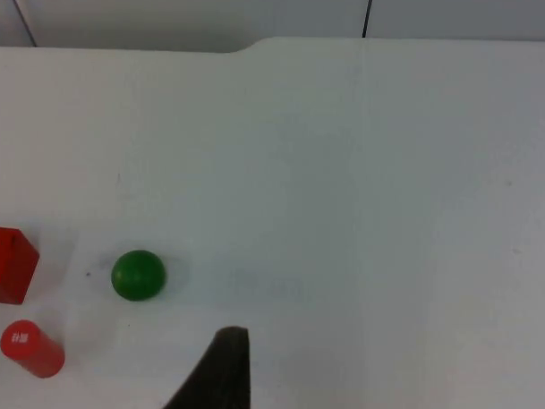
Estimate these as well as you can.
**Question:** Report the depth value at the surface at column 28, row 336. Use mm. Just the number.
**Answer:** 399

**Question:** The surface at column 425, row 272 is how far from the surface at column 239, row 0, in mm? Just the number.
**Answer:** 368

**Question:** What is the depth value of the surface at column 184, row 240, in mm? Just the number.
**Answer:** 515

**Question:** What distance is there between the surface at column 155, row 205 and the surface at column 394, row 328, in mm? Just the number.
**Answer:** 253

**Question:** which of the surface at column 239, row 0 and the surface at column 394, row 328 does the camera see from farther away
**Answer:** surface at column 239, row 0

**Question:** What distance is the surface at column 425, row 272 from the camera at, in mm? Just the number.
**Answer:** 499

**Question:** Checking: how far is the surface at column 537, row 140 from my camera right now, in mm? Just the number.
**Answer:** 585

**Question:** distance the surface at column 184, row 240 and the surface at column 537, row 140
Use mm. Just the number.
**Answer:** 384

